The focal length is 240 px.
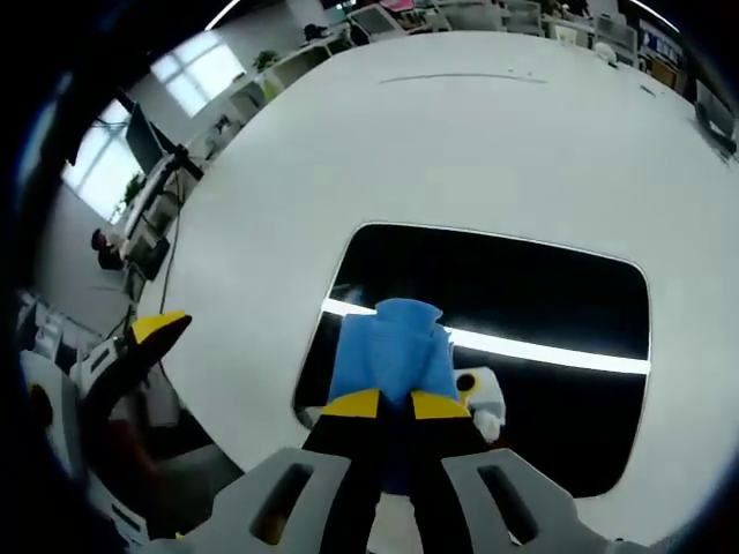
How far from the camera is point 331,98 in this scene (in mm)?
369

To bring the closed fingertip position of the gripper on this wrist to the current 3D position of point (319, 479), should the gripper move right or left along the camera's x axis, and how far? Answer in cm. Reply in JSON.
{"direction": "left", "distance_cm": 2.8}

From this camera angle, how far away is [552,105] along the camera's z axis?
7.76 inches

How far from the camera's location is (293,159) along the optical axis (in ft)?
0.956

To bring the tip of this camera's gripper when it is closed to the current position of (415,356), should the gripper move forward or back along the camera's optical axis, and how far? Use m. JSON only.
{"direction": "back", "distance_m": 0.020}

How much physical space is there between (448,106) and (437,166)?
12.8 cm

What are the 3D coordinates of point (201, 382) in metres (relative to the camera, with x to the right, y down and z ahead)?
(-0.196, 0.108, 0.190)

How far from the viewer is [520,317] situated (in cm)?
12.6

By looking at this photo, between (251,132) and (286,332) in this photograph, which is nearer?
(286,332)

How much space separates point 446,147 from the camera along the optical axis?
208mm

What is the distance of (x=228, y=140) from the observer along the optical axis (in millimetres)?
3180

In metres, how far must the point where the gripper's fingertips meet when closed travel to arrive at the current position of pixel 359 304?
0.060

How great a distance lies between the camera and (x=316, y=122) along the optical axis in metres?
0.328

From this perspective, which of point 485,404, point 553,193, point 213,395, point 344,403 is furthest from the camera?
point 213,395

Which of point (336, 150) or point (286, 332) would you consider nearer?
point (286, 332)

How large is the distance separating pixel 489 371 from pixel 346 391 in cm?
7.7

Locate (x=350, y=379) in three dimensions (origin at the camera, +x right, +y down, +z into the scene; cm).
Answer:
(-1.6, 4.7, 11.1)

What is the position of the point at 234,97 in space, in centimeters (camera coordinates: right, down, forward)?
(-266.2, -329.9, 277.0)

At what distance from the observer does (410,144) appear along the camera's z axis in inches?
8.86

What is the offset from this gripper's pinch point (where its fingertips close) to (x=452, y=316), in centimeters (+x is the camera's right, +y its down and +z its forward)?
(2.9, -3.5, 1.2)

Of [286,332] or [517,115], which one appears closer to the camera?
[286,332]

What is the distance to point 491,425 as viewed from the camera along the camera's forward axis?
0.104 meters

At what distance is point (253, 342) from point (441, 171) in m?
0.223

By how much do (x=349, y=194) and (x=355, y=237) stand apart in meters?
0.059

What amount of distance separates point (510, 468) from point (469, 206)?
171 mm

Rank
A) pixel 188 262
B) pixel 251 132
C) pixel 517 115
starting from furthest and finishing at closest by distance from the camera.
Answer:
pixel 251 132 > pixel 188 262 > pixel 517 115

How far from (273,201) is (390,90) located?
0.867ft
